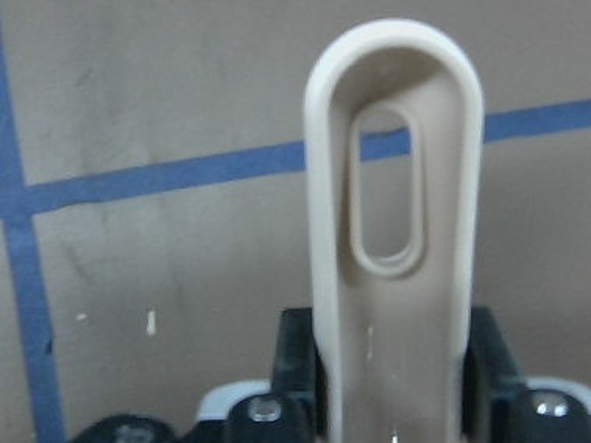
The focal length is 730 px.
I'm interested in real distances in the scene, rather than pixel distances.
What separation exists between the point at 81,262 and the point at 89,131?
0.146 feet

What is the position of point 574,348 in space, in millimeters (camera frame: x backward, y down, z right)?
(-241, 42, 93)

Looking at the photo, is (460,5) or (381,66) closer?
(381,66)

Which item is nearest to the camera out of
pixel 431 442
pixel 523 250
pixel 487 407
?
pixel 487 407

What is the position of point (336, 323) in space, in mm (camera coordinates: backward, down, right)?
(-148, 20, 8)

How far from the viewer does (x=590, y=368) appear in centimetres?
24.0

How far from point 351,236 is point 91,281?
0.123 meters

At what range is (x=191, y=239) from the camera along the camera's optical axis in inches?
9.80

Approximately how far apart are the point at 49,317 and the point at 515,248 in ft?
0.516

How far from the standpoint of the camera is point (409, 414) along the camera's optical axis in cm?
16.7

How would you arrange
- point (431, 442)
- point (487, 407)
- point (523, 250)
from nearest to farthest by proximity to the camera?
point (487, 407) < point (431, 442) < point (523, 250)

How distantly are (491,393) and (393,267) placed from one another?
1.74 inches

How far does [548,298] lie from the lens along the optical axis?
0.793ft

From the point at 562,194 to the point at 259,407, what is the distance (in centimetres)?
16.5

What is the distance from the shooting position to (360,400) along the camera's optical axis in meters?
0.169

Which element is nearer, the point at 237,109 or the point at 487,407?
the point at 487,407

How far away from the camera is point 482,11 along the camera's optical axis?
246mm

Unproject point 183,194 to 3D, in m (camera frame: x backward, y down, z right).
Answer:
(-0.249, -0.009, -0.038)

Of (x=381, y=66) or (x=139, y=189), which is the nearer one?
(x=381, y=66)

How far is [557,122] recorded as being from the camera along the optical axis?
24.3cm

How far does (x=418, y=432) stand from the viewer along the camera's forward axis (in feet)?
0.548

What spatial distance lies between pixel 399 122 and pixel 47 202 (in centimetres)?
12.2

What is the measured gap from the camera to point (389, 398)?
0.552 ft
